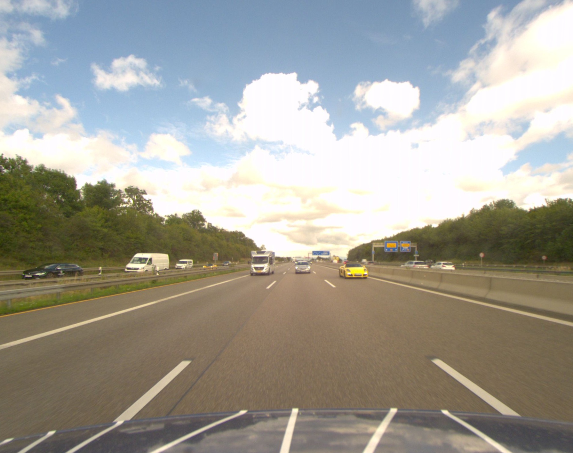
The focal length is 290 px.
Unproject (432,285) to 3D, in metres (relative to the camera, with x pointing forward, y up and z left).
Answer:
(14.06, -2.96, -7.30)

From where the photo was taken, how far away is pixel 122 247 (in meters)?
45.4

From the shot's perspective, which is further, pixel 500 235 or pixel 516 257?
pixel 500 235

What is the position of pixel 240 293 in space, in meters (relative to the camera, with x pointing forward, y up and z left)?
(14.75, -3.49, 2.34)

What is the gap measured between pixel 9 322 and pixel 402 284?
17921mm

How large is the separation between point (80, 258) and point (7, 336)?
33.3m

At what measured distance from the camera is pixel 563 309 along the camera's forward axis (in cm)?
688

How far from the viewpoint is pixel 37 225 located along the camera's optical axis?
1273 inches

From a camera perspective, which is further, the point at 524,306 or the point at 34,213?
the point at 34,213

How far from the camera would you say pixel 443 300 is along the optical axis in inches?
422

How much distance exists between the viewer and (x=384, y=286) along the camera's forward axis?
55.5ft

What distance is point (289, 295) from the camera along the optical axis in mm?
13462

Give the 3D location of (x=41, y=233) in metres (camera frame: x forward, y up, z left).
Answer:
(31.43, -0.86, 25.55)

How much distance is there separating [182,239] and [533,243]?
79.5 m

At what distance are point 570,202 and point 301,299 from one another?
77.0 m

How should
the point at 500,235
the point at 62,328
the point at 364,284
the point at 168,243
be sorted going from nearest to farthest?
the point at 62,328
the point at 364,284
the point at 168,243
the point at 500,235

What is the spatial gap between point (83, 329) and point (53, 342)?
1.20m

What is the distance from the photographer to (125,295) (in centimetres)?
1519

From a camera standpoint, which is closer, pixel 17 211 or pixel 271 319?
pixel 271 319

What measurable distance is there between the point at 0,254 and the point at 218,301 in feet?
87.4

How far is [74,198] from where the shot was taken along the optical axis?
4235 centimetres

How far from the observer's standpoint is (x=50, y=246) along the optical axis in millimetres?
32228

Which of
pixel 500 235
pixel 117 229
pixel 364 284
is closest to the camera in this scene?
pixel 364 284
